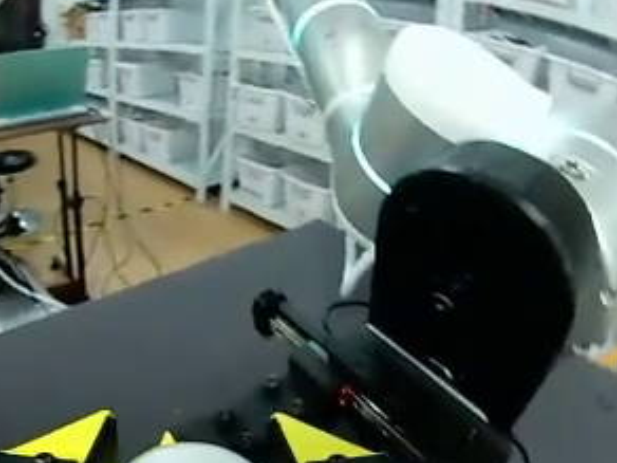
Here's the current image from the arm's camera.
estimated 3D distance, the spot at pixel [22, 297] to the spot at pixel [13, 81] (cm) = 70.9
closer one (the spot at pixel [353, 58], the spot at pixel [119, 273]) = spot at pixel [353, 58]
the spot at pixel [45, 244] behind the spot at pixel [573, 248] (depth) (cm) = 175.6
the spot at pixel [353, 58] to the spot at pixel [144, 130] dist (cm) = 285.7
